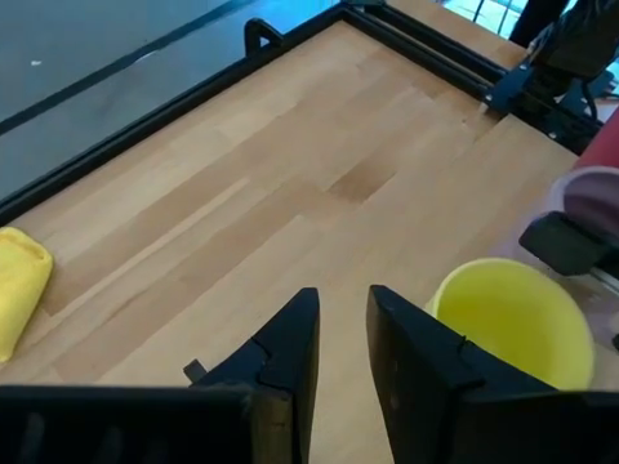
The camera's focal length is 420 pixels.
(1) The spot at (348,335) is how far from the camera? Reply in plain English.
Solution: Roughly 30.9 centimeters.
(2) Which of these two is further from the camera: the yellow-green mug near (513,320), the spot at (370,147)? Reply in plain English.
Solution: The spot at (370,147), by depth.
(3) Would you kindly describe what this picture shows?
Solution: A black two-fingered gripper is held over a wooden tabletop with a yellow cup and a pinkish cup on the right, a yellow object at the left edge, and black metal framing behind.
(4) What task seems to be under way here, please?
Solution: Possibly picking up or moving cups.
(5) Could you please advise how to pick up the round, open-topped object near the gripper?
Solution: Grip it gently by the rim.
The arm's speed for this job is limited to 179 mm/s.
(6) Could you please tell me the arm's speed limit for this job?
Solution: The arm's speed limit is 179 mm/s.
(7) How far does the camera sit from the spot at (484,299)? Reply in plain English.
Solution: Estimated at 26.5 centimeters.
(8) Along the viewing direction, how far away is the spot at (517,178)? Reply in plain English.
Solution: 40.1 centimeters, roughly.
